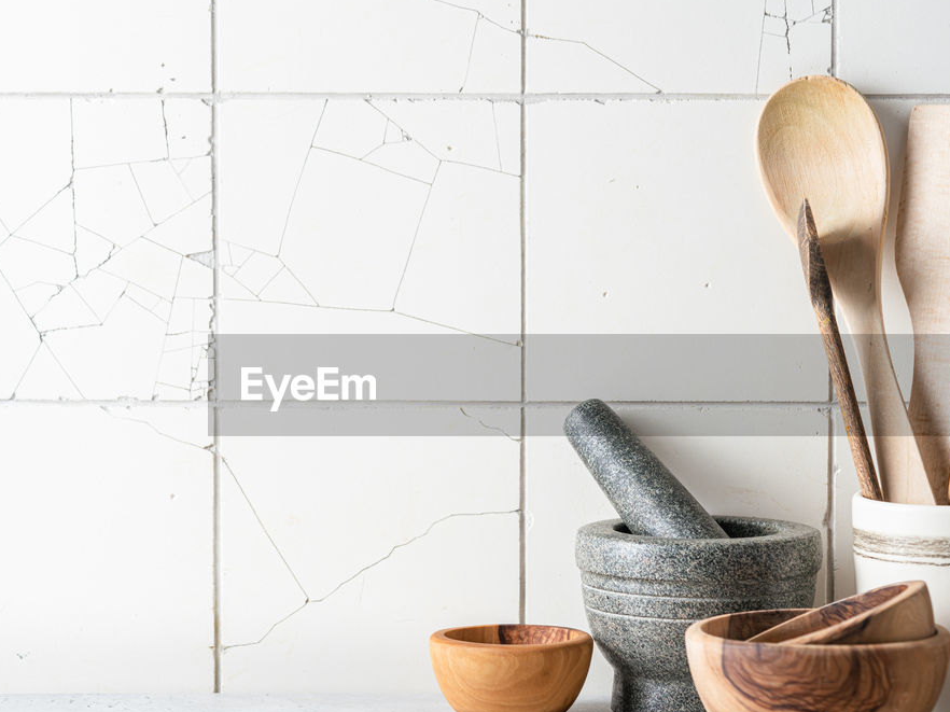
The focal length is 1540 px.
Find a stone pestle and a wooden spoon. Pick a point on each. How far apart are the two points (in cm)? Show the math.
Stone pestle: at (636, 476), depth ≈ 77.3 cm
Wooden spoon: at (851, 233), depth ≈ 81.0 cm
Difference in the image plane ≈ 17.3 cm
Depth difference = 81.0 - 77.3 = 3.7 cm
Total distance = √(difference in the image plane² + depth difference²) = √(17.3² + 3.7²) = 17.7 cm
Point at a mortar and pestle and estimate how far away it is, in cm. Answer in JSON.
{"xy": [671, 569], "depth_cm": 73.8}
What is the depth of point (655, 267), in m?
0.828
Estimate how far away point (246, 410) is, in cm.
83.4
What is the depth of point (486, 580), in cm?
83.1
